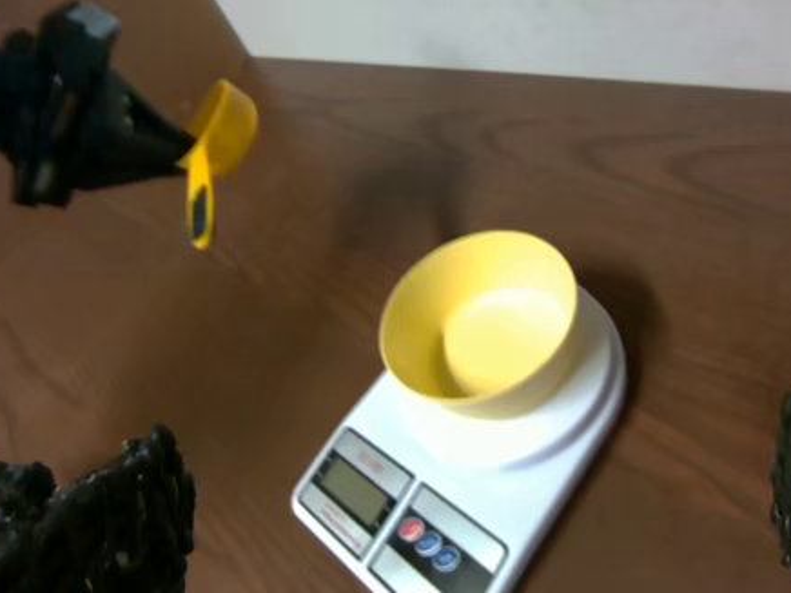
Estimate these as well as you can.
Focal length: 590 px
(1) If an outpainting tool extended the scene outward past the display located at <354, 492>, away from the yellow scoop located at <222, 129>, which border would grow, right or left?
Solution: right
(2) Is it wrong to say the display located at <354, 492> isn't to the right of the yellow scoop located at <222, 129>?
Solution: yes
